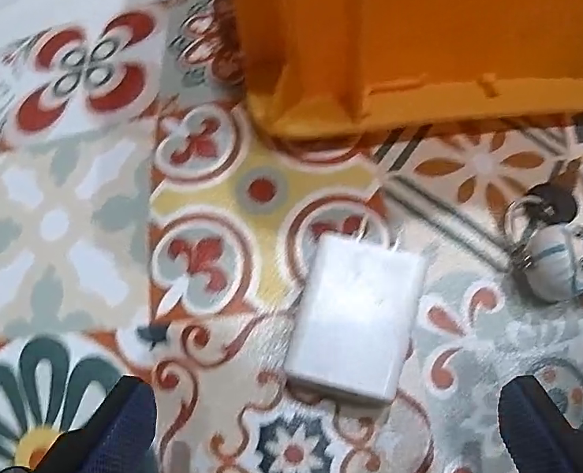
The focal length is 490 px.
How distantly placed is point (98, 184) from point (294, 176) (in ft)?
0.286

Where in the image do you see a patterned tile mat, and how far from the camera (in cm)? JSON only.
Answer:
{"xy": [57, 221], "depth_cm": 19.5}

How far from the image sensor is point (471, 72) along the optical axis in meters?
0.186

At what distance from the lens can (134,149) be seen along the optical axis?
0.209 meters

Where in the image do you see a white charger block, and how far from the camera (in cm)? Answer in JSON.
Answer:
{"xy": [357, 319], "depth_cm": 14.2}

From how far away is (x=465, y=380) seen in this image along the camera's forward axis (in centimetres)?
15.2

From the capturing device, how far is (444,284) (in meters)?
0.169

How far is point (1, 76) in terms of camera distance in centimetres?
24.9

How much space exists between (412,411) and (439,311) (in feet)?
0.122

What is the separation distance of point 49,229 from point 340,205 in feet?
0.412

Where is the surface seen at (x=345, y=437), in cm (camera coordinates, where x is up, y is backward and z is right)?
(-6.6, -14.8, 1.7)

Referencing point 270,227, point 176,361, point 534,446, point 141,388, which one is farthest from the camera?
point 270,227

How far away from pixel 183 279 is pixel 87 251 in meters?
0.046

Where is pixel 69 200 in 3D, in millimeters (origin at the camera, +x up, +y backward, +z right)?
(16, -200, -99)

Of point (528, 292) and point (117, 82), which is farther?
point (117, 82)

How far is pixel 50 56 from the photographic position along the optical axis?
0.251m

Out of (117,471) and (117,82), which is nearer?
(117,471)

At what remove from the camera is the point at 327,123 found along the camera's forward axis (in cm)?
18.6

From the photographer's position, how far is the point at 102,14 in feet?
0.869
